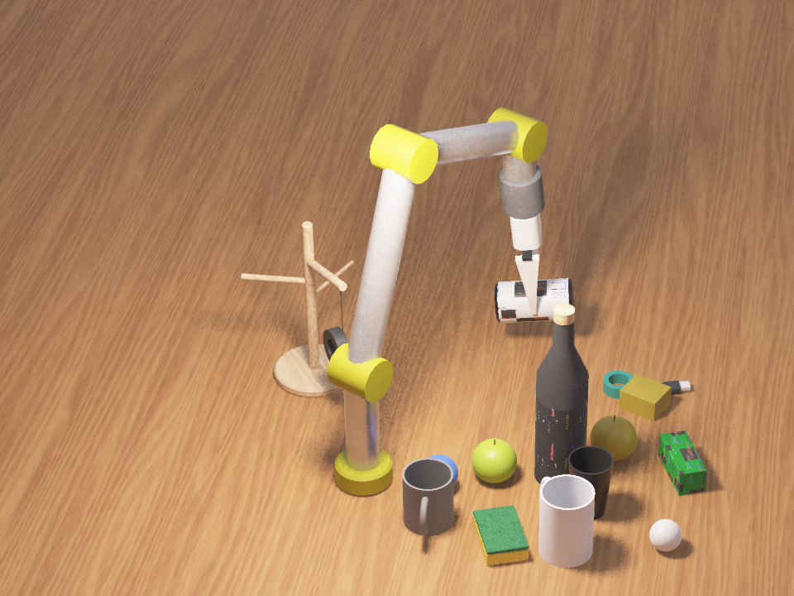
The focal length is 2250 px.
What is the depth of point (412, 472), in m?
3.268
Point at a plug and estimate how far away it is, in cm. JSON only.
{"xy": [678, 386], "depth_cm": 351.4}
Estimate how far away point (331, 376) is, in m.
3.245
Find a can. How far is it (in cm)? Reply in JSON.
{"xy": [518, 303], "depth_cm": 355.8}
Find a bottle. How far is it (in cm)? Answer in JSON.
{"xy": [560, 400], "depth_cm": 323.8}
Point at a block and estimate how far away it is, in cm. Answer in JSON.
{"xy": [645, 397], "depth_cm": 345.9}
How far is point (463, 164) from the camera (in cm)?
410.3
